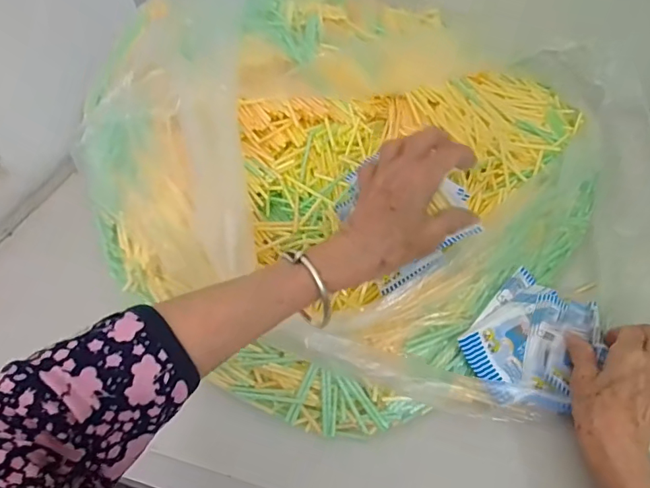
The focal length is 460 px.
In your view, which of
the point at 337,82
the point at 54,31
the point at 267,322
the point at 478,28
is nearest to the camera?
the point at 267,322

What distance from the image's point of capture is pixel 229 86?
492 millimetres

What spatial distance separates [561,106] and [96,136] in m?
0.505

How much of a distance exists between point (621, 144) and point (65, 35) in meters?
0.904

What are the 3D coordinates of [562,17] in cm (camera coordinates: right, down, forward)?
(31.9, -30.0, 62.1)

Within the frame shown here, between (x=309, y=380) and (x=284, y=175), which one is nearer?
(x=309, y=380)

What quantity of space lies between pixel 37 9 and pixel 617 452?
1.001 meters

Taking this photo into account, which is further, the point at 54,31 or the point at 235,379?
the point at 54,31

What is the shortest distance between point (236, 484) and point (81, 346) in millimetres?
176

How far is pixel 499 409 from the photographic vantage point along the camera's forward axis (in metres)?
0.352

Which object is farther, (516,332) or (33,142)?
(33,142)

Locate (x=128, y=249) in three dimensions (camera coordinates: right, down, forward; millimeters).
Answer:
(-182, 8, 463)

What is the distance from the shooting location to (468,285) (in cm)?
40.4

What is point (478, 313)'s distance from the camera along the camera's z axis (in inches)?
15.73

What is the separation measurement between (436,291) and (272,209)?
198 mm

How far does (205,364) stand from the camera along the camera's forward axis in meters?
0.279

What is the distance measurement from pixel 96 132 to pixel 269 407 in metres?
0.305

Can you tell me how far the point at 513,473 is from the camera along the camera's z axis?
1.091 feet

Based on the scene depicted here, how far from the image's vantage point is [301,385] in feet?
1.261

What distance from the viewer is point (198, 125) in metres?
0.468

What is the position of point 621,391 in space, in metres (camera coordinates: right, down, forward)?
(0.220, 0.109, 0.311)

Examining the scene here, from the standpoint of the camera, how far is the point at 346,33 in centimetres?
60.6

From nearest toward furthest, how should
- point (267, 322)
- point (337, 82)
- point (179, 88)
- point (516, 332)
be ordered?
1. point (267, 322)
2. point (516, 332)
3. point (179, 88)
4. point (337, 82)
